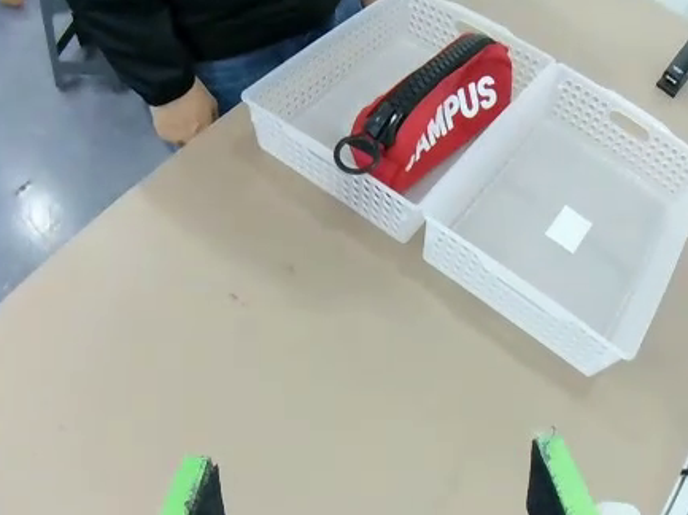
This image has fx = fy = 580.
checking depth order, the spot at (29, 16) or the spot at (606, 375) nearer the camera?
The spot at (606, 375)

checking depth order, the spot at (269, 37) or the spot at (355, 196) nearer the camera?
The spot at (355, 196)

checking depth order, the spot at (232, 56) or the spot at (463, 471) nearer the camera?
The spot at (463, 471)

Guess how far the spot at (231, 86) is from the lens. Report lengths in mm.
748 mm

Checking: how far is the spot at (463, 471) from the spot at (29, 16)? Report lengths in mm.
2597 mm

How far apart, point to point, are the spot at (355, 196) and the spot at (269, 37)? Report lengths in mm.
308 mm

